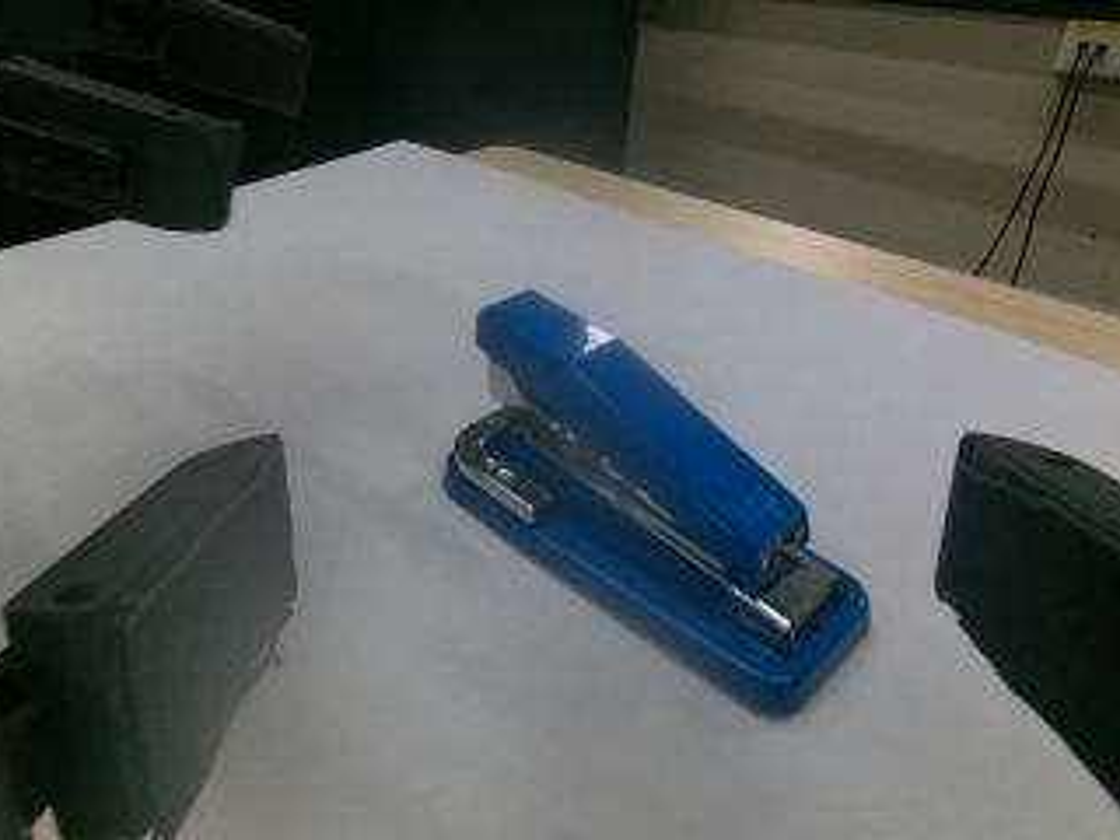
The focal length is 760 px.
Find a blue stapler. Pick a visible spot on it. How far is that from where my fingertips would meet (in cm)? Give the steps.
Where the fingertips would meet: at (608, 463), depth ≈ 11.2 cm
Blue stapler: at (593, 470), depth ≈ 22.1 cm
Ahead = object depth - fingertip depth = 22.1 - 11.2 = 10.9 cm
Right of the fingertips ≈ 0.4 cm
Down from the fingertips ≈ 0.9 cm
Total distance = √(ahead² + right² + down²) = √(10.9² + 0.4² + 0.9²) = 10.9 cm
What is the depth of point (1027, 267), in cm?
129.5
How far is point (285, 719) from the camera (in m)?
0.186
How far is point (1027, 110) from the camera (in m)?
1.190
